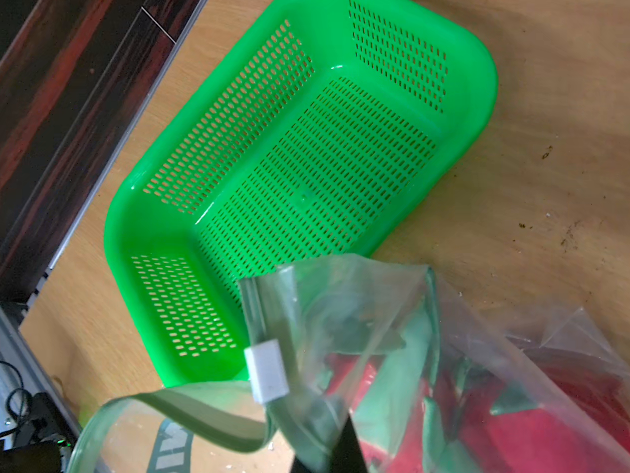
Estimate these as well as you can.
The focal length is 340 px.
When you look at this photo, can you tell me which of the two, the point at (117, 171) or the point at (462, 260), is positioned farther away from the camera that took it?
point at (117, 171)
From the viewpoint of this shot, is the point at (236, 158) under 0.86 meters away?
yes
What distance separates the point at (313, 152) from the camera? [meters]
0.404
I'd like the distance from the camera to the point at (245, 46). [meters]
0.364
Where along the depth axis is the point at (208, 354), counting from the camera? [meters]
0.329
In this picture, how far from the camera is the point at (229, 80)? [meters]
0.371
